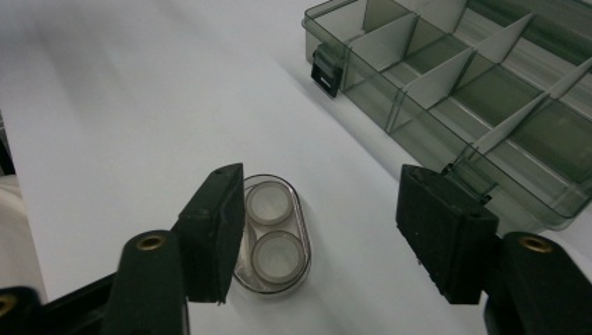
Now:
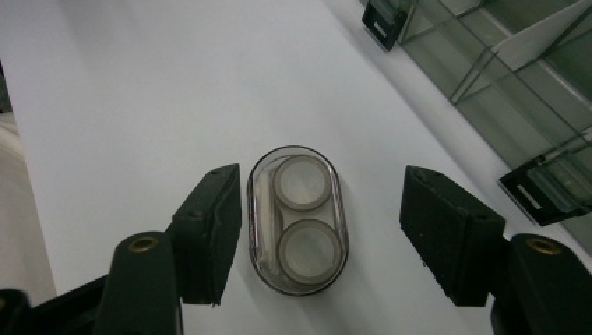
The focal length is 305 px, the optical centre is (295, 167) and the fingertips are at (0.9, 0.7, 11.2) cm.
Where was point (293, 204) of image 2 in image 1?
[262, 221]
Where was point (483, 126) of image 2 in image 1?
[413, 148]
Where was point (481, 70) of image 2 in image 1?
[399, 106]
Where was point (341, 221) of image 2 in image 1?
[302, 230]
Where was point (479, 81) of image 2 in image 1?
[401, 115]
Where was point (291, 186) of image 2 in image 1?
[260, 206]
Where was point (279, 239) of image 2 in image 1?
[253, 248]
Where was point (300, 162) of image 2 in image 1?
[267, 187]
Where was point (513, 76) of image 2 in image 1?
[426, 113]
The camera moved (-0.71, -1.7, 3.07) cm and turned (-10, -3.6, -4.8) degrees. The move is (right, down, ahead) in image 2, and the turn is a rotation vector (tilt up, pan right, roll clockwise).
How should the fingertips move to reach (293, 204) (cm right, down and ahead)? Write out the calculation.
In image 1: (262, 221)
Lens distortion: small
Corrected for the turn = (262, 221) rotated by (10, 3.6, 4.8) degrees = (280, 165)
Shift in y = 165 - 204 = -39 px
Pixels from centre = 165 - 167 = -2 px
Depth = (focal length * move down - pixels from centre * move ahead) / shift = (305 * (-1.7) - (-2) * 3.07) / (-39) = (-518.5 - (-6.14)) / (-39) = -512.36 / (-39) = 13.1 cm
Right of the camera = (x - centre x) * depth / focal length = (293 - 295) * 13.1 / 305 = -0.1 cm
Down from the camera = (y - centre y) * depth / focal length = (204 - 167) * 13.1 / 305 = 1.6 cm
Offset = (right, down, depth) - fingertips = (-0.1, 1.6, 13.1) - (0.9, 0.7, 11.2) = (-1.0, 0.9, 1.9) cm
Is that point where the fingertips would close? maybe
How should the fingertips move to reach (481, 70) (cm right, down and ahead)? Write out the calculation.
In image 1: (399, 106)
Lens distortion: small
Corrected for the turn = (399, 106) rotated by (10, 3.6, 4.8) degrees = (434, 56)
Shift in x = 434 - 481 = -47 px
Pixels from centre = 434 - 295 = 139 px
Depth = (focal length * move right - pixels from centre * move ahead) / shift = (305 * (-0.71) - 139 * 3.07) / (-47) = (-216.55 - 426.73) / (-47) = -643.28 / (-47) = 13.7 cm
Right of the camera = (x - centre x) * depth / focal length = (481 - 295) * 13.7 / 305 = 8.4 cm
Down from the camera = (y - centre y) * depth / focal length = (70 - 167) * 13.7 / 305 = -4.4 cm
Offset = (right, down, depth) - fingertips = (8.4, -4.4, 13.7) - (0.9, 0.7, 11.2) = (7.5, -5.1, 2.5) cm
Is that point where the fingertips would close? no
